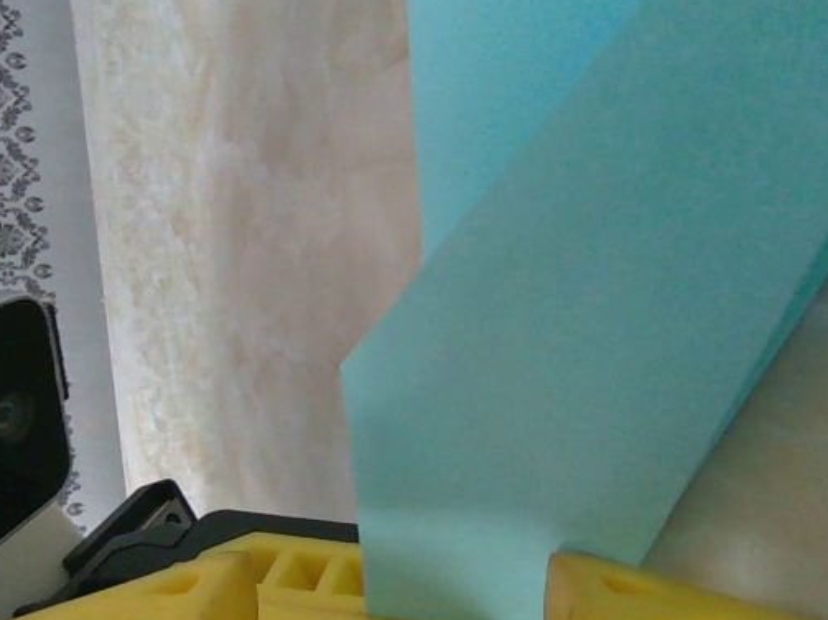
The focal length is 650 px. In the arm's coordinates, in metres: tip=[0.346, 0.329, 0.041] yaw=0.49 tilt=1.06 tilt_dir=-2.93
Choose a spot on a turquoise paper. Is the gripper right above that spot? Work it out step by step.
Turquoise paper: pixel (649, 308)
Where the gripper would land: (482, 558)
Offset right in the picture ≈ 0.021 m
Offset up in the picture ≈ 0.042 m
Picture right, in the arm's axes = (cos(yaw), sin(yaw)) = (cos(0.49), sin(0.49)) = (0.882, 0.471)
Picture up, in the arm's axes = (-sin(yaw), cos(yaw)) = (-0.471, 0.882)
Move = offset right · picture right + offset up · picture up = 0.021 · (0.882, 0.471) + 0.042 · (-0.471, 0.882) = (-0.001, 0.047) m
Goal = tip + move = (0.346, 0.329) + (-0.001, 0.047) = (0.345, 0.376) m
Length of the move = √((-0.001)² + 0.047²) = 0.047 m
Lined up (within 0.02 m)? 0.047 ≥ 0.02, so no
